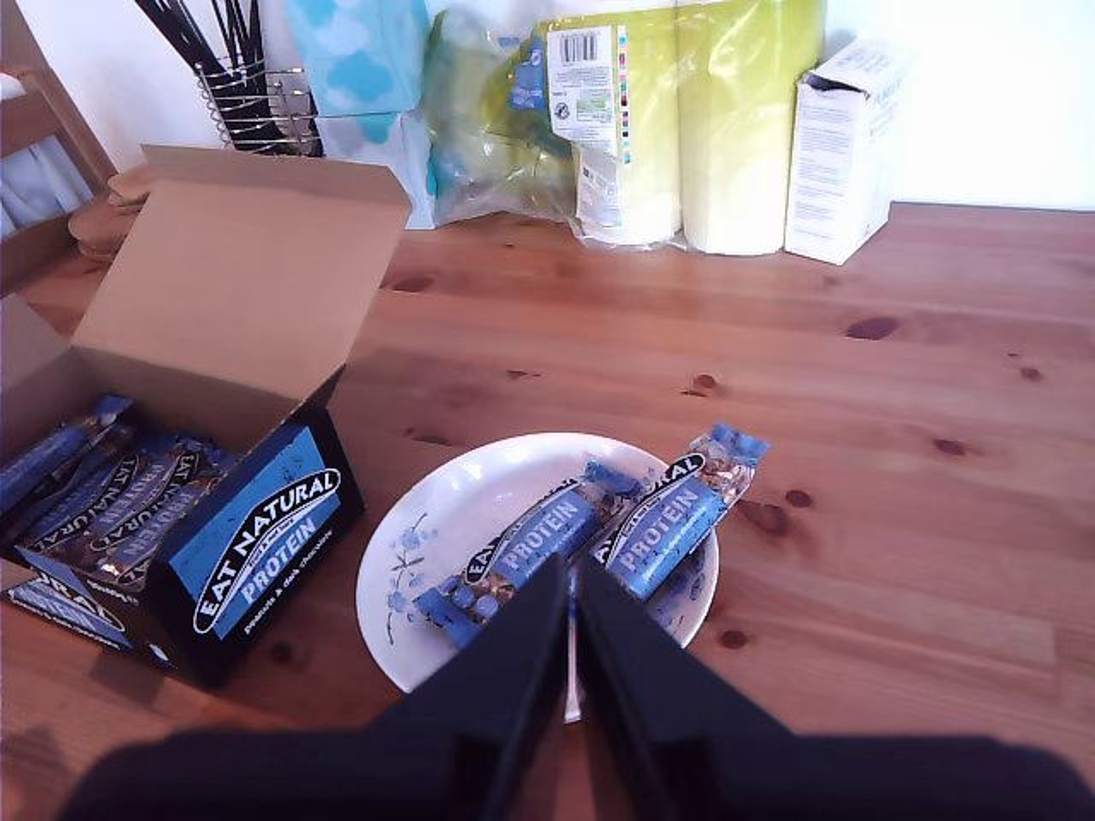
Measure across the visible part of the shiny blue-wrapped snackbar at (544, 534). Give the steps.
Real size ≈ 14.0 cm
Opposite edges: (438, 624), (619, 472)
Size in pixels = √((619 − 438)² + (624 − 472)²) = 236 px
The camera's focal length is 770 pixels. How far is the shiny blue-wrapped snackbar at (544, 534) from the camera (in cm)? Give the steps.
Depth = focal length × real size ÷ size in pixels = 770 × 14.0 ÷ 236 = 45.7 cm
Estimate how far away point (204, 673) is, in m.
0.41
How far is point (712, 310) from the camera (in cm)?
64.0
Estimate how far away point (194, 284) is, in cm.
51.6
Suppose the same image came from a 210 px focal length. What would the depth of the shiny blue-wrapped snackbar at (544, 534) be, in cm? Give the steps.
Depth = focal length × real size ÷ size in pixels = 210 × 14.0 ÷ 236 = 12.5 cm
